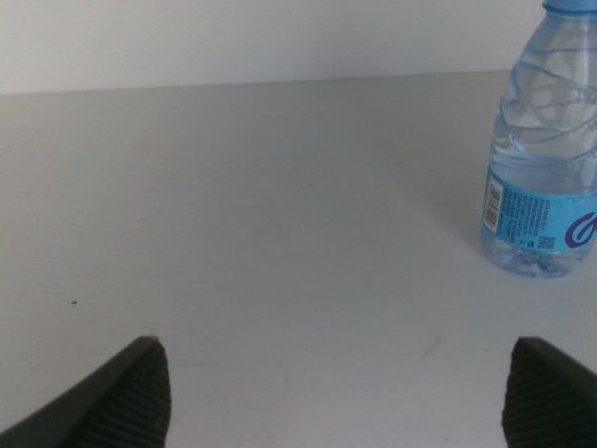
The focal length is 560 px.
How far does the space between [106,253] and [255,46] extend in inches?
12.13

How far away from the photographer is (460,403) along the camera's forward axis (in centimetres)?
27.1

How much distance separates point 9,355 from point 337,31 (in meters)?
0.432

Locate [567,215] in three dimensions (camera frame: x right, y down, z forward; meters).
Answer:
(0.144, -0.004, 0.299)

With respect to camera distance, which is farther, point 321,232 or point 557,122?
point 321,232

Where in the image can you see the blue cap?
(580, 5)

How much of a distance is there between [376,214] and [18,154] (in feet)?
1.085

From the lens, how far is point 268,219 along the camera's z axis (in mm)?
406

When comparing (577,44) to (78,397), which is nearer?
(78,397)

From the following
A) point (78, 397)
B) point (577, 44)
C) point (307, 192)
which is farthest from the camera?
point (307, 192)

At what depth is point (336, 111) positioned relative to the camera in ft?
1.799

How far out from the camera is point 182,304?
0.340 meters

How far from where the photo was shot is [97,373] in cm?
9.8

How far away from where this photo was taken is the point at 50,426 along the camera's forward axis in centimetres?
8.1

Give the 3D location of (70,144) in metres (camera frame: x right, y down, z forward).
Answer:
(-0.209, -0.072, 0.523)

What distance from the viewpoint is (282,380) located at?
290 millimetres

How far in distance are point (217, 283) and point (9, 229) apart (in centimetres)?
17.4

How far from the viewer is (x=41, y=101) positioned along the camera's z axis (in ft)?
2.013
